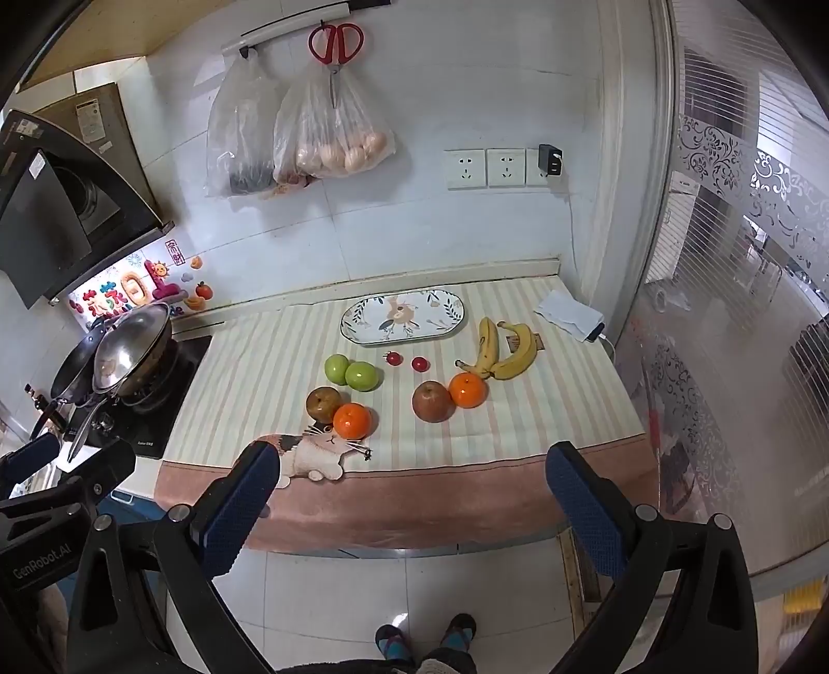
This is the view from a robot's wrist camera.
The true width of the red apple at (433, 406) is 6 centimeters.
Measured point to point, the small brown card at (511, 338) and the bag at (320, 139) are 55 centimeters apart.
